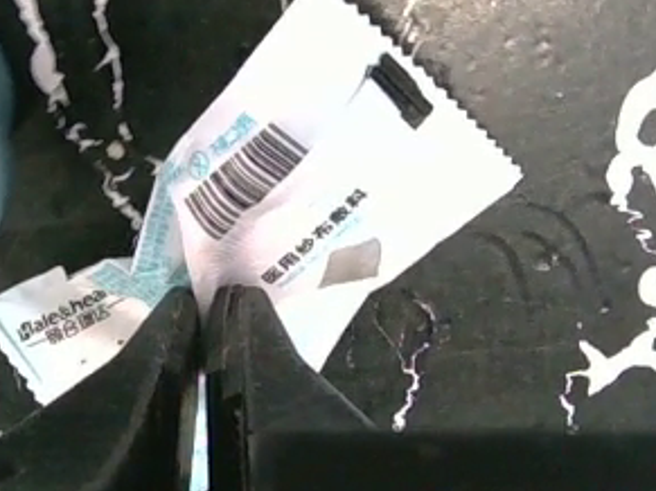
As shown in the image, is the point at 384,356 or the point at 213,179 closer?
the point at 213,179

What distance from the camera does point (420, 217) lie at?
0.158m

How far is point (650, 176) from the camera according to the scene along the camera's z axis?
16.1 cm

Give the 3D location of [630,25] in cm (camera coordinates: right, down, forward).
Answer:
(4.8, -3.5, 14.5)

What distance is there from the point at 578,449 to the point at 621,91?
12.7 centimetres

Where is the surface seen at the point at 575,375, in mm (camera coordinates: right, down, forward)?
(50, 26, 186)

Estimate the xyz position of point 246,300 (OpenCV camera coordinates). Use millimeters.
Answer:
(-12, 8, 134)

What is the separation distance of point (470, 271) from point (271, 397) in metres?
0.083

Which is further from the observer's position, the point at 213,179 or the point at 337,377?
the point at 337,377

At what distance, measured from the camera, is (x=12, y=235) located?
157 mm

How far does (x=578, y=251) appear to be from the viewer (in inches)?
6.63

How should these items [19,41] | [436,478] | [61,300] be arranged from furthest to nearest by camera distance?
[61,300], [19,41], [436,478]

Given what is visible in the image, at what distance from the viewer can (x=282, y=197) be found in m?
0.148

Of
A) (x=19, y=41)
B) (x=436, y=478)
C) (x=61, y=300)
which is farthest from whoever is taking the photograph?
(x=61, y=300)

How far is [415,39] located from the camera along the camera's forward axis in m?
0.143

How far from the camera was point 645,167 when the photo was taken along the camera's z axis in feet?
0.523

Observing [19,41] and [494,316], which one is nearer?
[19,41]

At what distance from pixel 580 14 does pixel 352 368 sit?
8.0cm

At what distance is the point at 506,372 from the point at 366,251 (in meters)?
0.045

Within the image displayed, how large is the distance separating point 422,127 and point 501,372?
6.1cm

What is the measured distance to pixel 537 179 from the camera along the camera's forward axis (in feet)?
0.523

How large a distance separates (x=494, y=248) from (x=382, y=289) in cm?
2.2

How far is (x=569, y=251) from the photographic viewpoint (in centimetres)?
16.8
